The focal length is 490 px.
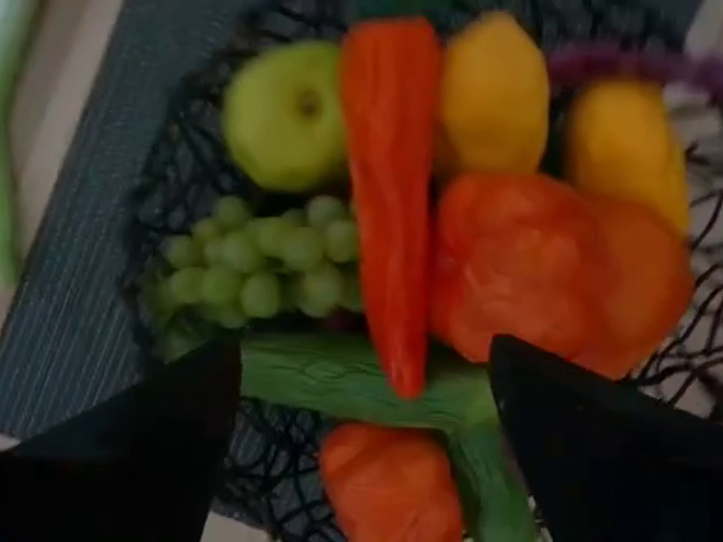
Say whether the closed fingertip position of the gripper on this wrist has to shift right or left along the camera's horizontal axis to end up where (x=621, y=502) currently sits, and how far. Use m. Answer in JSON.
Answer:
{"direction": "right", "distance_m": 0.034}

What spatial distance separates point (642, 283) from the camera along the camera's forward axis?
20.5 cm

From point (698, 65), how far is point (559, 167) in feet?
0.22

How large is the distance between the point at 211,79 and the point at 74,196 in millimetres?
156

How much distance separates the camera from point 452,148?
206 millimetres

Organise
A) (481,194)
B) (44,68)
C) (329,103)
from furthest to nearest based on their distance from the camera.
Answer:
(44,68) → (329,103) → (481,194)

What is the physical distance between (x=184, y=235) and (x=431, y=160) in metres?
0.12

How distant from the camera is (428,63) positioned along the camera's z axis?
195 mm

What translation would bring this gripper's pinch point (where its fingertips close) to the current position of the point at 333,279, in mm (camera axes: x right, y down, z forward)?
(-14, -17, 95)

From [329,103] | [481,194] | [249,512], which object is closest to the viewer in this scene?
[481,194]

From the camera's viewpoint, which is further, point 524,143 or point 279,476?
point 279,476

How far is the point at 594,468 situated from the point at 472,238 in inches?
4.47

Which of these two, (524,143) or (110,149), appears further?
(110,149)

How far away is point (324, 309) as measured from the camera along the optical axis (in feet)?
0.69

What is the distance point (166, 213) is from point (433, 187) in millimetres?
127

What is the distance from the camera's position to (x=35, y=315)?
317 mm

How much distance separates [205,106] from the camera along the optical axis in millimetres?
232

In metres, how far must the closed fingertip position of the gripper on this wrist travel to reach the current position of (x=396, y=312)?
0.08

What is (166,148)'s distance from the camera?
22.3 centimetres

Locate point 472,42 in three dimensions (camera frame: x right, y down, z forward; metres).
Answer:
(0.044, -0.091, 0.199)

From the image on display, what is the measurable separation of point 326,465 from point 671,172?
0.691 ft

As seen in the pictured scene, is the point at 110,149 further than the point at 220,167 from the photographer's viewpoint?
Yes

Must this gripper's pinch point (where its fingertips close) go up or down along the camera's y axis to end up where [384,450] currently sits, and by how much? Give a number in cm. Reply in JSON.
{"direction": "down", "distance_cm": 6.0}

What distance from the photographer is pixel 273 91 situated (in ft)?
0.69

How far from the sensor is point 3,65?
0.938 ft

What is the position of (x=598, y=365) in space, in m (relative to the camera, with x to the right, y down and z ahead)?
(0.105, 0.042, 0.223)

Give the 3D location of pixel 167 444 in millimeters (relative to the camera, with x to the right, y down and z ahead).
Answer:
(-27, 24, 65)
